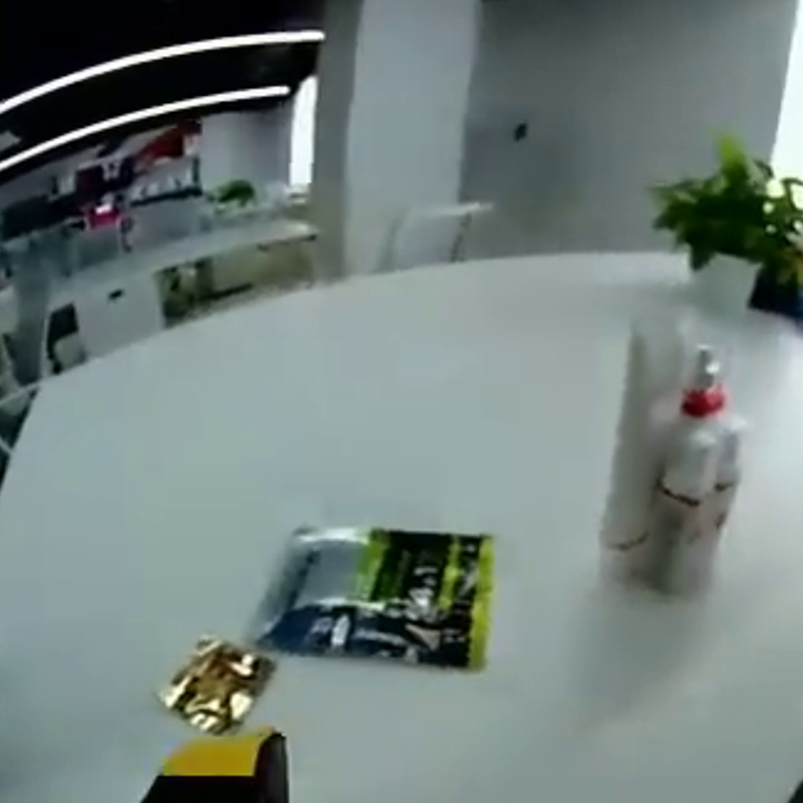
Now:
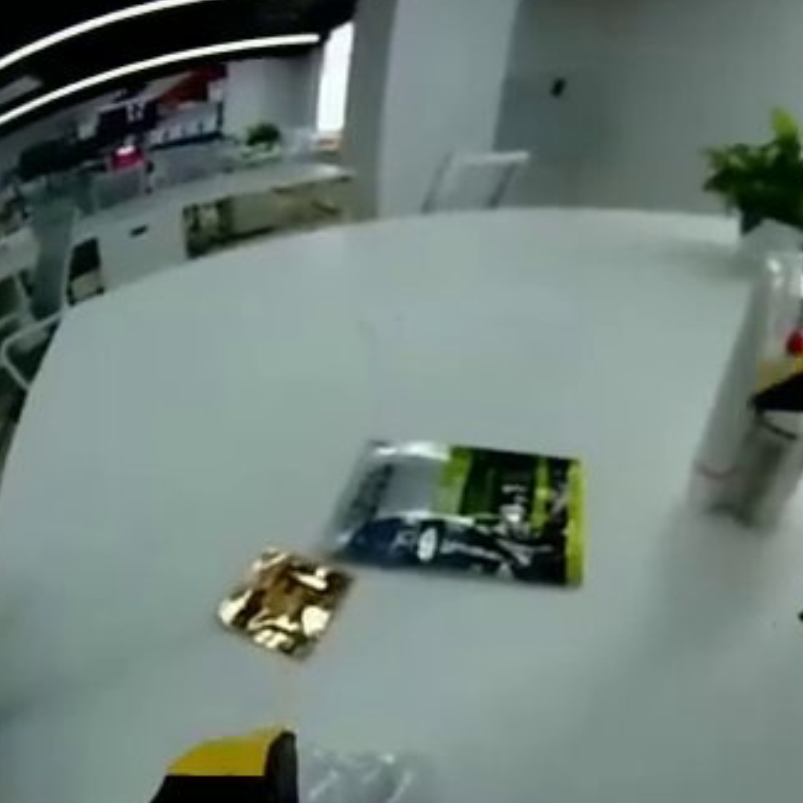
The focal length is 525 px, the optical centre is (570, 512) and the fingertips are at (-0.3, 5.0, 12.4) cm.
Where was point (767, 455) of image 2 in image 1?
[669, 524]
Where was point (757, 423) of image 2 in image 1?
[657, 491]
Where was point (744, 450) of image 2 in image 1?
[649, 519]
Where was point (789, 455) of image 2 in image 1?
[696, 521]
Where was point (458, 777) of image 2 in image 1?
out of view
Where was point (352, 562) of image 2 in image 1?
[274, 649]
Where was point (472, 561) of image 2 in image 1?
[380, 647]
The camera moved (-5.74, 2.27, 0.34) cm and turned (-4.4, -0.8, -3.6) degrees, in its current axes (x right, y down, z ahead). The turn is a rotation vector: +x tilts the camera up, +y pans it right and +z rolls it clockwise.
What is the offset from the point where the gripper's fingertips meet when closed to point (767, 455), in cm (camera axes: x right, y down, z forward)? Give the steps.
In image 1: (669, 524)
Lens distortion: too large to triangulate
Depth: about 32.0 cm
Right of the camera: about 12.7 cm
Down from the camera: about -3.7 cm
Offset = (right, down, depth) - fingertips = (12.7, -3.7, 32.0) - (-0.3, 5.0, 12.4) = (13.0, -8.7, 19.6) cm
Is that point where the fingertips would close? no
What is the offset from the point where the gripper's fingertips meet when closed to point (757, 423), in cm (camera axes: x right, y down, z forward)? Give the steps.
In image 1: (657, 491)
Lens distortion: too large to triangulate
Depth: about 31.4 cm
Right of the camera: about 11.8 cm
Down from the camera: about -5.6 cm
Offset = (right, down, depth) - fingertips = (11.8, -5.6, 31.4) - (-0.3, 5.0, 12.4) = (12.1, -10.6, 19.0) cm
Is that point where the fingertips would close? no
